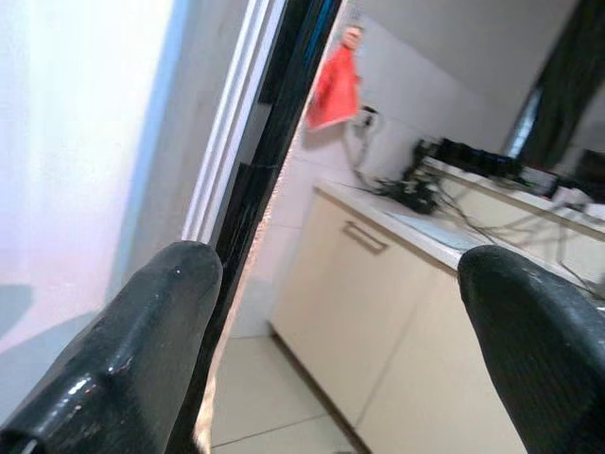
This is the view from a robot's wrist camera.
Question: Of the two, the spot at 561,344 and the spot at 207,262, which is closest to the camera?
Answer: spot at 561,344

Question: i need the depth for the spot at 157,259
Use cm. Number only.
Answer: 8

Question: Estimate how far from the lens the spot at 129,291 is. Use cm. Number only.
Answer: 7

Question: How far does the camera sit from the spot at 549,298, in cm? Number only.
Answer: 7

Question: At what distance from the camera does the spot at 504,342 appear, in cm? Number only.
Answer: 8

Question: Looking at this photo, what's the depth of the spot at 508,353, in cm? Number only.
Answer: 8

